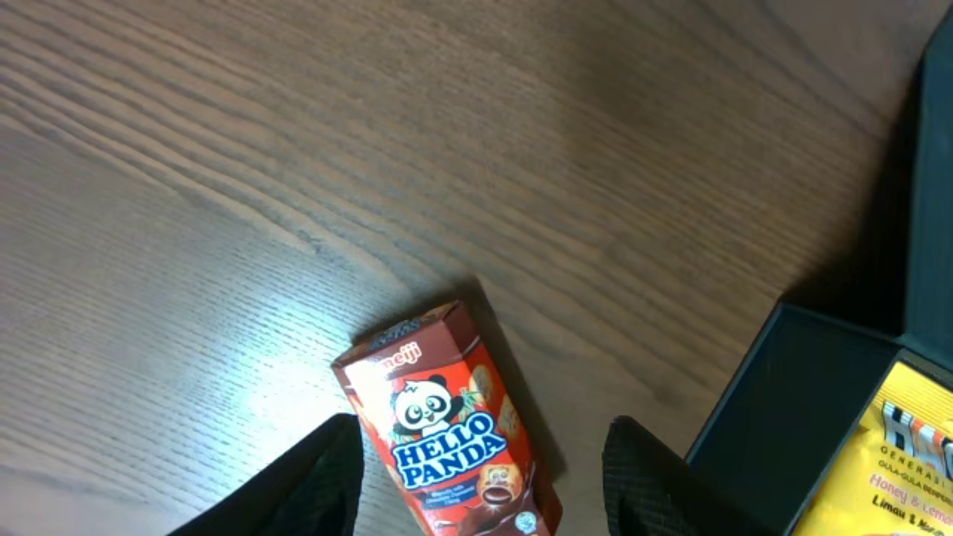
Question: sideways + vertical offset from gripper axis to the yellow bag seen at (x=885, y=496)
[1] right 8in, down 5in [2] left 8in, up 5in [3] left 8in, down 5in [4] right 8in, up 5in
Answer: [1] right 8in, down 5in

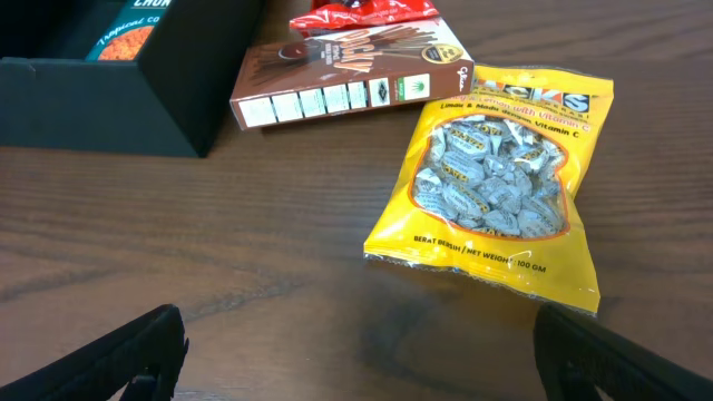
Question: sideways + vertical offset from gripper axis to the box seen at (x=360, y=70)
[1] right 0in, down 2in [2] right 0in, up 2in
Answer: [2] right 0in, up 2in

